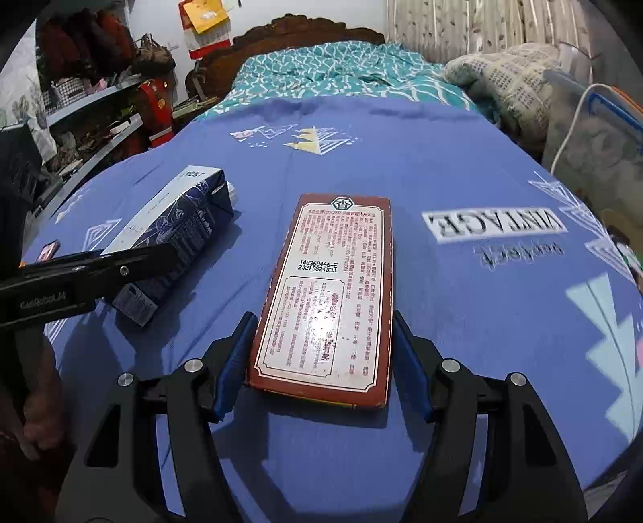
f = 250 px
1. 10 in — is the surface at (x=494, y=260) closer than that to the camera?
yep
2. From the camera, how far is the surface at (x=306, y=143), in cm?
About 32.3 cm.
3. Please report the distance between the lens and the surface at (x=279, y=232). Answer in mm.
184 mm from the camera.
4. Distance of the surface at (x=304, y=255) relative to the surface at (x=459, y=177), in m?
approx 0.202 m
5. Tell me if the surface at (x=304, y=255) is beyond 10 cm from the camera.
yep
